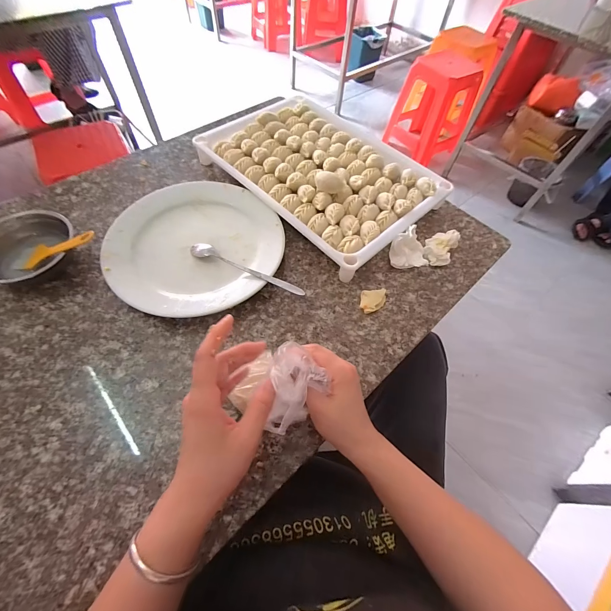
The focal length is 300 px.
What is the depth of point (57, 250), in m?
0.394
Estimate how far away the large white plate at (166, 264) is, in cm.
44.6
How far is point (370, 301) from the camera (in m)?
0.414
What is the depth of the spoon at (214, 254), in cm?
41.2
